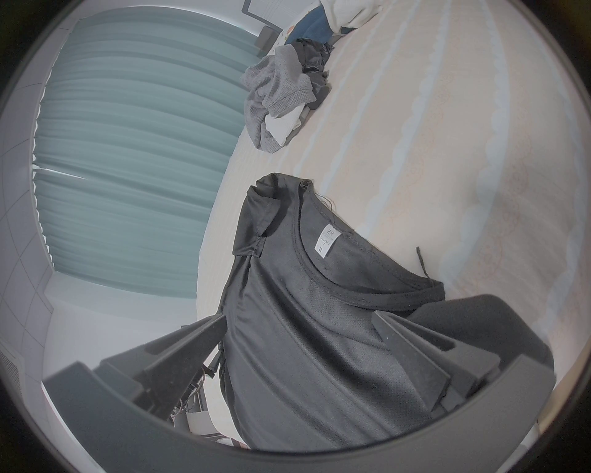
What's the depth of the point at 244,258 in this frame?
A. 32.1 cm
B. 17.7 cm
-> A
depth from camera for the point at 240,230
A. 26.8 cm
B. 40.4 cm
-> A
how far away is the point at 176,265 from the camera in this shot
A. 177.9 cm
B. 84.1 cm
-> A
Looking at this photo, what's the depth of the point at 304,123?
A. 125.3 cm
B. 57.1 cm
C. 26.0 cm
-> C
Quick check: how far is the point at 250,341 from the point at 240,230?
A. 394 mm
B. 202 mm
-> B
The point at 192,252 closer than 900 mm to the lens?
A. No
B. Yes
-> A
